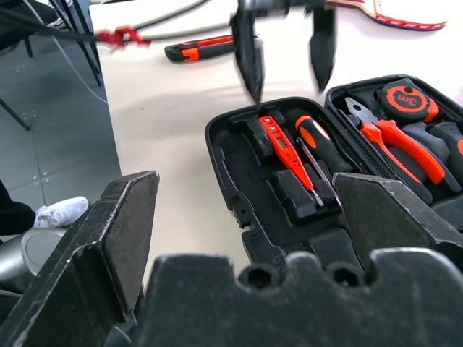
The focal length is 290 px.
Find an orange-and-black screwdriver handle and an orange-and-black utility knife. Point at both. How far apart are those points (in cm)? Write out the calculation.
Orange-and-black screwdriver handle: at (317, 139), depth ≈ 28.7 cm
Orange-and-black utility knife: at (192, 50), depth ≈ 40.4 cm
Gap across the image ≈ 19.8 cm
Depth gap = 40.4 - 28.7 = 11.7 cm
Total distance = √(gap across the image² + depth gap²) = √(19.8² + 11.7²) = 23.0 cm
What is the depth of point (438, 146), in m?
0.28
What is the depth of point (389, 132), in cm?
29.0
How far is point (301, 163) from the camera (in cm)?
27.0
